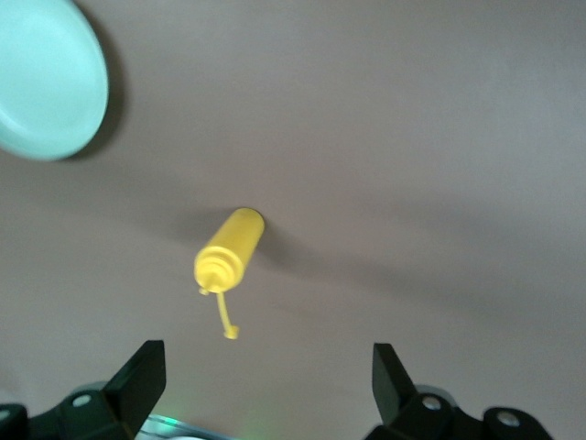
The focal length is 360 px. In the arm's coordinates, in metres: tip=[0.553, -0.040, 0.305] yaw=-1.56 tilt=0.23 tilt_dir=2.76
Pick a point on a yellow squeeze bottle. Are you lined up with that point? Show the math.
Yellow squeeze bottle: at (221, 265)
Spot straight below the gripper: (304, 192)
Error right in the image ≈ -0.076 m
Error up in the image ≈ -0.042 m
Image right, in the arm's axes = (cos(yaw), sin(yaw)) = (cos(-1.56), sin(-1.56)) = (0.011, -1.000)
Image up, in the arm's axes = (-sin(yaw), cos(yaw)) = (1.000, 0.011)
Move = error right × image right + error up × image up = -0.076 × (0.011, -1.000) + (-0.042) × (1.000, 0.011) = (-0.043, 0.076) m
New position = tip + move = (0.553, -0.040) + (-0.043, 0.076) = (0.510, 0.036) m
Length of the move = √((-0.043)² + 0.076²) = 0.087 m
Lined up (within 0.02 m)? 0.087 ≥ 0.02, so no
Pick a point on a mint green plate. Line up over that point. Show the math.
Mint green plate: at (53, 75)
Spot straight below the gripper: (304, 192)
Error right in the image ≈ -0.302 m
Error up in the image ≈ 0.145 m
Image right, in the arm's axes = (cos(yaw), sin(yaw)) = (cos(-1.56), sin(-1.56)) = (0.011, -1.000)
Image up, in the arm's axes = (-sin(yaw), cos(yaw)) = (1.000, 0.011)
Move = error right × image right + error up × image up = -0.302 × (0.011, -1.000) + 0.145 × (1.000, 0.011) = (0.142, 0.304) m
New position = tip + move = (0.553, -0.040) + (0.142, 0.304) = (0.695, 0.264) m
Length of the move = √(0.142² + 0.304²) = 0.336 m
Lined up to begin with (within 0.02 m)? 0.336 ≥ 0.02, so no
